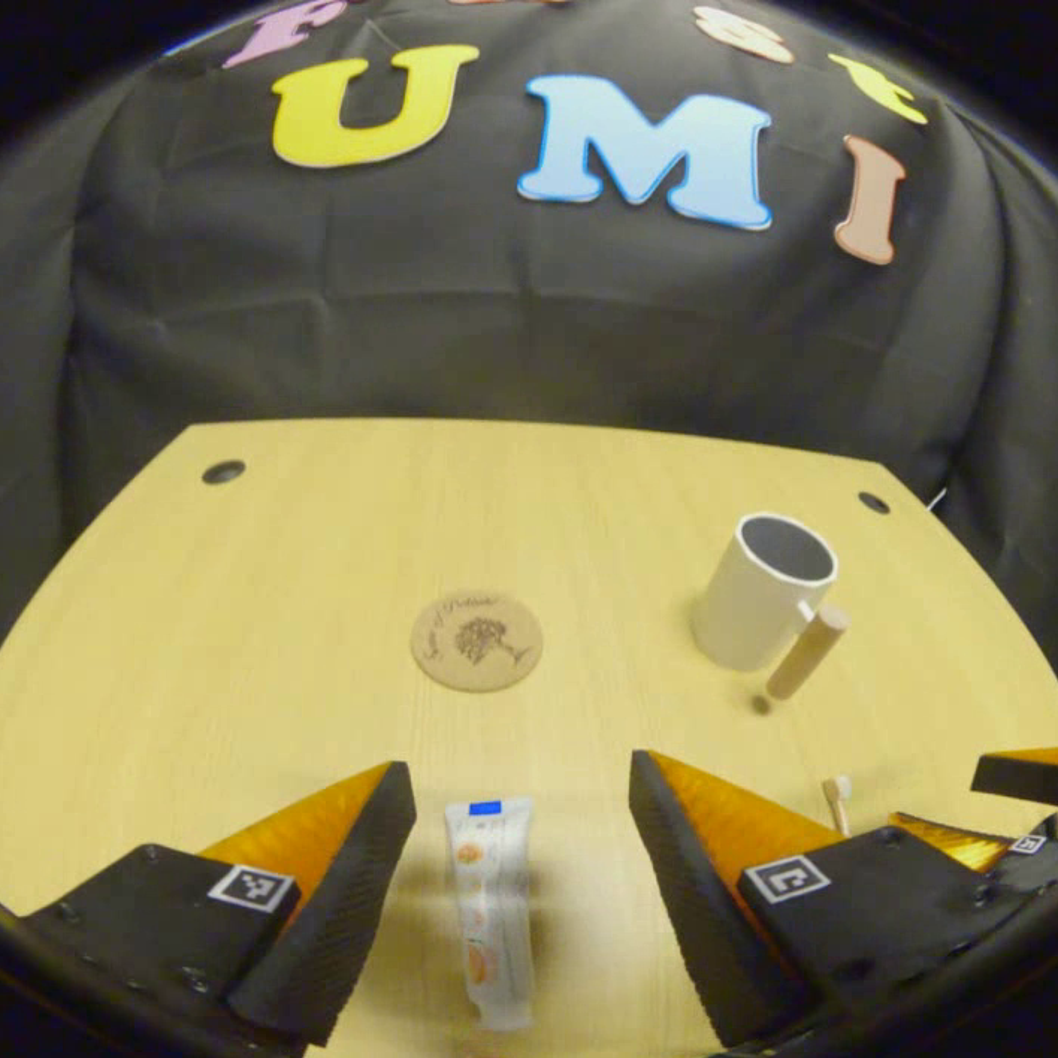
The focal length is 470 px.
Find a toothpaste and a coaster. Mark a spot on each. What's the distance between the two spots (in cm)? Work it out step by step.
Toothpaste: pixel (487, 827), depth ≈ 20.6 cm
Coaster: pixel (474, 632), depth ≈ 32.8 cm
Offset across the image ≈ 9.8 cm
Depth offset = 32.8 − 20.6 = 12.2 cm
Total distance = √(offset across the image² + depth offset²) = √(9.8² + 12.2²) = 15.6 cm
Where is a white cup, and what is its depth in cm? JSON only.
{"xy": [752, 614], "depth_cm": 27.8}
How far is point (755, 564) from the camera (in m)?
0.262
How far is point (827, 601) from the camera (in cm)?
38.5
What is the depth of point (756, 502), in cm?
53.0
